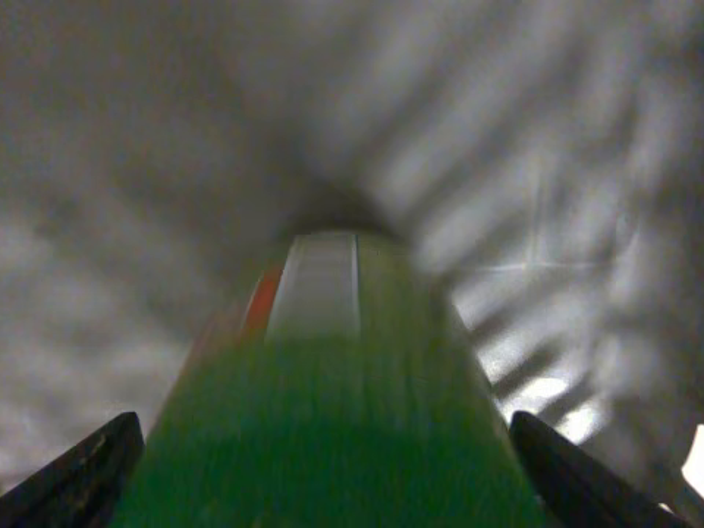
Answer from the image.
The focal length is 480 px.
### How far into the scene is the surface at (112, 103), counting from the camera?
0.118 meters

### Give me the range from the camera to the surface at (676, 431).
0.141 meters

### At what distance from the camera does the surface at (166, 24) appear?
0.111 meters

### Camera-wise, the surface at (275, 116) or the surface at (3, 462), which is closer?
The surface at (275, 116)

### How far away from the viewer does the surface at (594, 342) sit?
0.146 meters

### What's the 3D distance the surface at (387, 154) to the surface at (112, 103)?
0.072 meters

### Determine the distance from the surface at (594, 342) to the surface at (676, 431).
0.033 meters

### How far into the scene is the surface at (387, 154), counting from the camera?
0.124 meters

